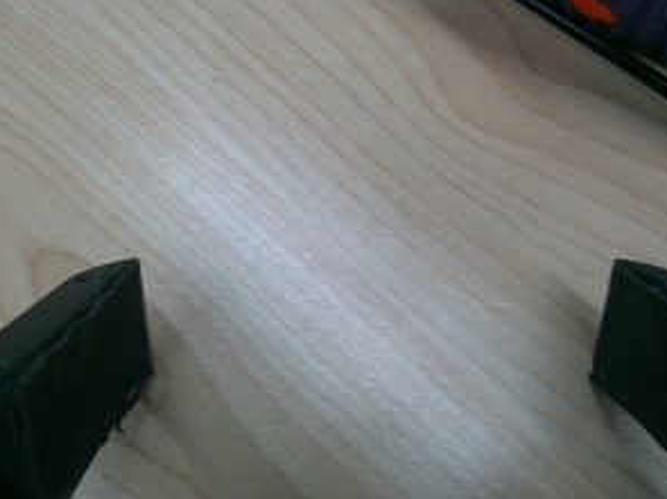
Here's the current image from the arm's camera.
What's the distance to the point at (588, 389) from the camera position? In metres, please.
0.095 metres

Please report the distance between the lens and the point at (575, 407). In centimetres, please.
9.4 centimetres

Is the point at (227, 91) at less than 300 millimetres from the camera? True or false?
true

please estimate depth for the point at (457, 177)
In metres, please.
0.114 metres

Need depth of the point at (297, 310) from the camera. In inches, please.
4.0 inches

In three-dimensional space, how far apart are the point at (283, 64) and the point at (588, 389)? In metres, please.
0.103 metres

